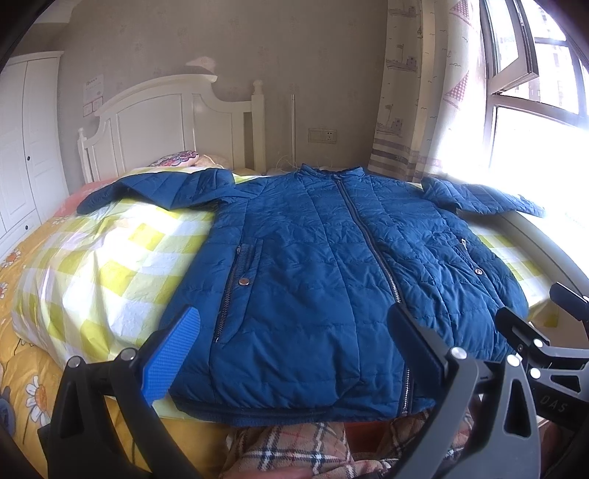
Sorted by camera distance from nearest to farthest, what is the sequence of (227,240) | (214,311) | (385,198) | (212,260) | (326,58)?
(214,311) < (212,260) < (227,240) < (385,198) < (326,58)

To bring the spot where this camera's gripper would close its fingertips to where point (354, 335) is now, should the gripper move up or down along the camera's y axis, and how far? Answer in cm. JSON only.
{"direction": "down", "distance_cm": 5.0}

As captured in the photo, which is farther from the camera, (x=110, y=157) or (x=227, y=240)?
(x=110, y=157)

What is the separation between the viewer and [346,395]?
0.546ft

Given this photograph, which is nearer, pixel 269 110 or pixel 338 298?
pixel 338 298

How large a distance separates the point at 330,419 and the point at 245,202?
0.414 meters

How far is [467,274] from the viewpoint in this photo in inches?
10.08

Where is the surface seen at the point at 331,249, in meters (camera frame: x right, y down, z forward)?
(0.051, 0.009, 0.311)

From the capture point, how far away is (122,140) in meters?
1.147

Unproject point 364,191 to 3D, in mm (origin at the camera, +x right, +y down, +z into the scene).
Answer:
(173, -125, 528)

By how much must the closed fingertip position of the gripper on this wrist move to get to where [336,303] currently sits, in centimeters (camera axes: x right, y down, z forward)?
(4.3, 2.7, 9.1)

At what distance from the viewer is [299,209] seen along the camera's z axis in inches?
17.44

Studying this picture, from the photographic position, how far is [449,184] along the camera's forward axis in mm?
532

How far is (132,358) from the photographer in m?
0.060

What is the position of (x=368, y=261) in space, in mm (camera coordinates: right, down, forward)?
(98, 24, 288)

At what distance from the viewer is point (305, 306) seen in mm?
223

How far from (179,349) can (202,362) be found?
4.64 inches

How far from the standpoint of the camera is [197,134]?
1.197 m

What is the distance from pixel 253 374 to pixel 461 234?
0.425 meters

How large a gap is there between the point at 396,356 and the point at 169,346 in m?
0.188

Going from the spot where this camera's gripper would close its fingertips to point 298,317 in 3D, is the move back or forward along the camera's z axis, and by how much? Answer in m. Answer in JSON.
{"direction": "forward", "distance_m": 0.082}

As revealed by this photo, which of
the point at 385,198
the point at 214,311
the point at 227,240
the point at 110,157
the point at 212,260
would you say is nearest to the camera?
the point at 214,311

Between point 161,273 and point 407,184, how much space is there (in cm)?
64.2

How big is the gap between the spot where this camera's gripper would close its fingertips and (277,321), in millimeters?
90

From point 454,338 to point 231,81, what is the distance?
148.9cm

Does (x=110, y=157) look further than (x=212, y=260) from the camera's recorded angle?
Yes

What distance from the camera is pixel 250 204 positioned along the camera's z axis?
1.511 feet
